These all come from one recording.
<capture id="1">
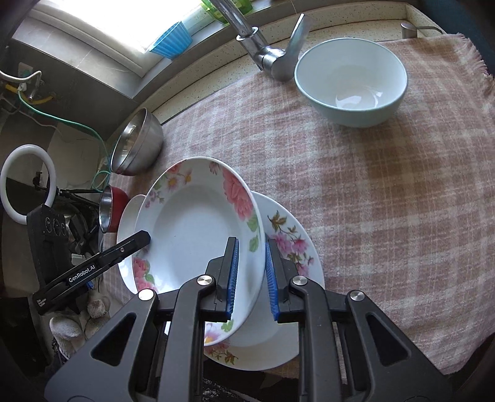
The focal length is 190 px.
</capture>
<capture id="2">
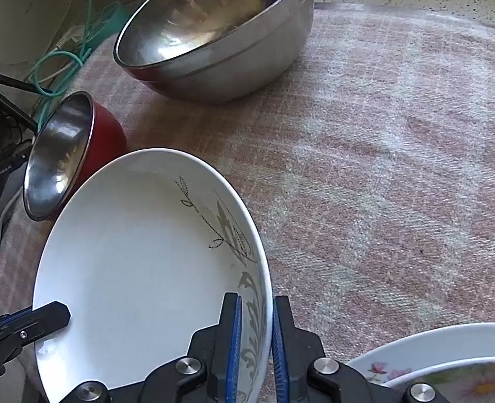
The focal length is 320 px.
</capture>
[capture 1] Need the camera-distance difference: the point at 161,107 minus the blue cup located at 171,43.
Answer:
Approximately 18.3 cm.
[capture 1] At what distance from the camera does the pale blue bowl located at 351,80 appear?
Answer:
Depth: 16.1 cm.
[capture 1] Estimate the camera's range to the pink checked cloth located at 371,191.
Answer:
About 15.2 cm from the camera.
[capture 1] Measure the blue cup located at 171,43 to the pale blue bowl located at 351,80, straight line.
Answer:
Around 41.0 cm.
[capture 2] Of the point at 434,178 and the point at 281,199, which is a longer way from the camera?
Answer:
The point at 281,199 is farther.
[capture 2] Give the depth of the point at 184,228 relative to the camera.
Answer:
Approximately 17.2 cm.
